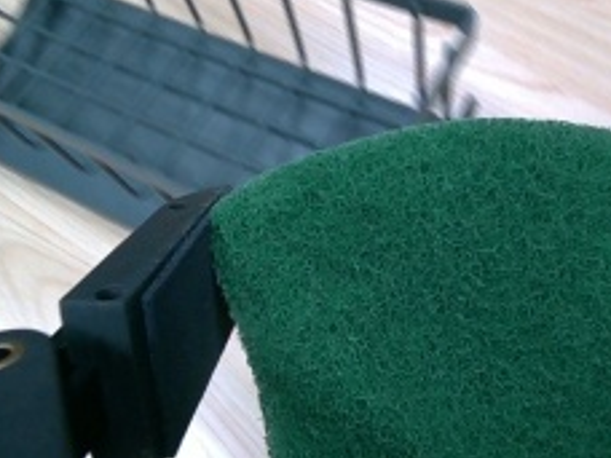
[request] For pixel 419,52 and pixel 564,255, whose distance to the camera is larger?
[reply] pixel 419,52
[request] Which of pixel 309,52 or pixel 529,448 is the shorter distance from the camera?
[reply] pixel 529,448
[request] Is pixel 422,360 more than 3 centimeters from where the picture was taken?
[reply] Yes.
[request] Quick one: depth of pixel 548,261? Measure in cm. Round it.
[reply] 7
